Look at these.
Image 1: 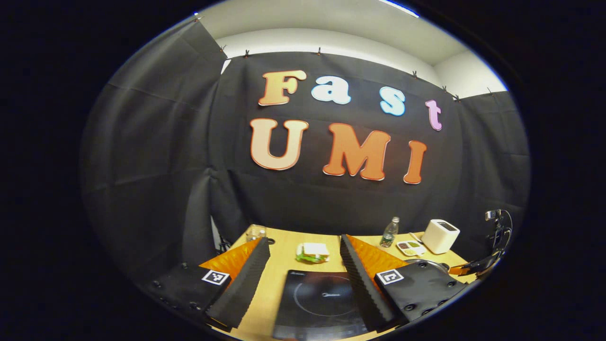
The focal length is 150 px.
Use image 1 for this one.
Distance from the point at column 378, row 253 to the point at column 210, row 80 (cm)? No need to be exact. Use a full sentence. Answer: The 3D distance between the point at column 210, row 80 and the point at column 378, row 253 comes to 108 centimeters.
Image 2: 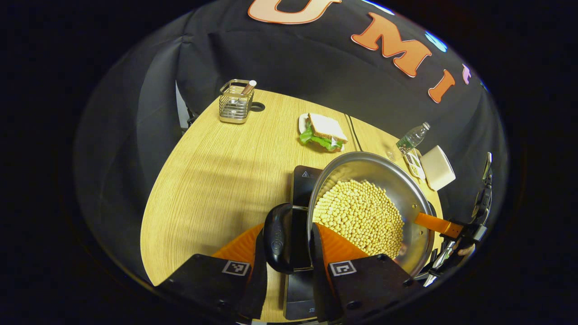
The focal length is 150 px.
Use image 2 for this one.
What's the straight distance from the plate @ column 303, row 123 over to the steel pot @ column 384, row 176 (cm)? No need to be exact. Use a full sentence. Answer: The distance from the plate @ column 303, row 123 to the steel pot @ column 384, row 176 is 24 centimeters.
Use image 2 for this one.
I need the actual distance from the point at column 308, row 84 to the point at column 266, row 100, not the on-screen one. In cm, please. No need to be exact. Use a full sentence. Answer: The point at column 266, row 100 lies at a distance from the point at column 308, row 84 of about 18 centimeters.
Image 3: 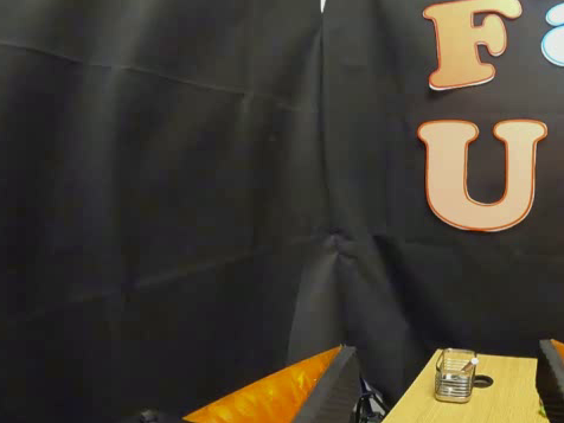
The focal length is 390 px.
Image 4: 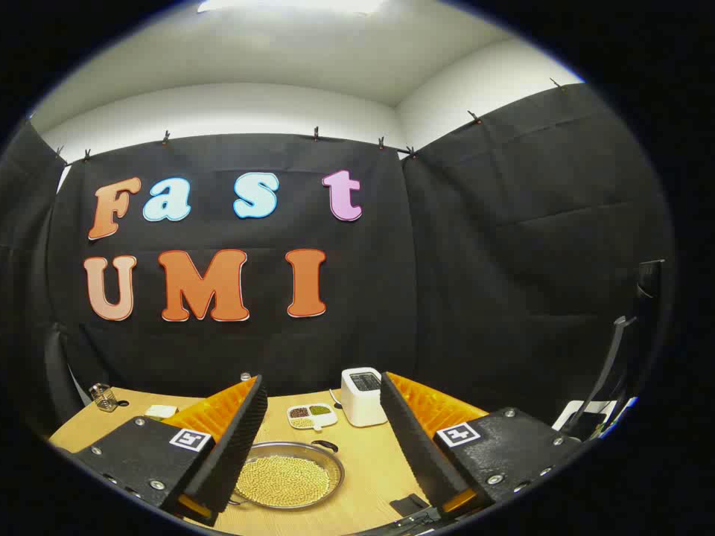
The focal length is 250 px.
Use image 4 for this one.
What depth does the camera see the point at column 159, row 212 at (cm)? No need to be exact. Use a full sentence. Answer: The distance from the camera to the point at column 159, row 212 is 66 centimeters.
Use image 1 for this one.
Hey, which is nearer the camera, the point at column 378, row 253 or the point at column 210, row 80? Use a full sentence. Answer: Between the point at column 378, row 253 and the point at column 210, row 80, the lens is nearest to the point at column 378, row 253.
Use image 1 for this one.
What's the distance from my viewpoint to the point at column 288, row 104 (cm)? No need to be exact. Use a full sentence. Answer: The depth of the point at column 288, row 104 is 67 centimeters.
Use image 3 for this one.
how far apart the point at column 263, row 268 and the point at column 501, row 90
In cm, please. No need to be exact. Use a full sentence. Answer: The distance from the point at column 263, row 268 to the point at column 501, row 90 is 69 centimeters.
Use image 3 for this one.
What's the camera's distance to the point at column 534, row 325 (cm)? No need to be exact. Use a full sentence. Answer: The point at column 534, row 325 lies at roughly 67 centimeters from the camera.
